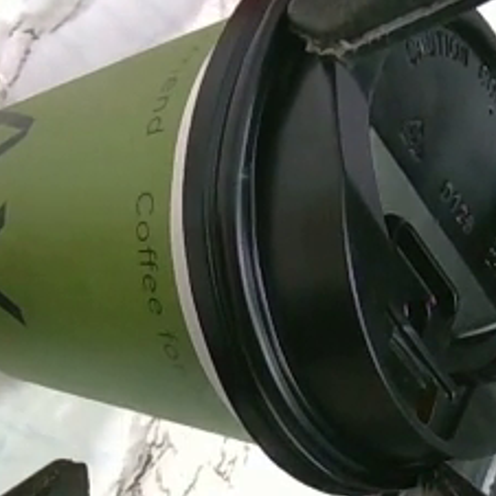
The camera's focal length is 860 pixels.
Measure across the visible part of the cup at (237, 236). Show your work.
Physical span ~ 6.3 cm
Edges: (175, 419), (303, 43)
Span in the image = sqrt((303 - 175)**2 + (419 - 43)**2) = 397 px
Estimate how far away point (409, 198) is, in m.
0.135
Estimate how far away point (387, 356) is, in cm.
12.1
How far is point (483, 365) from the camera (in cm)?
14.4
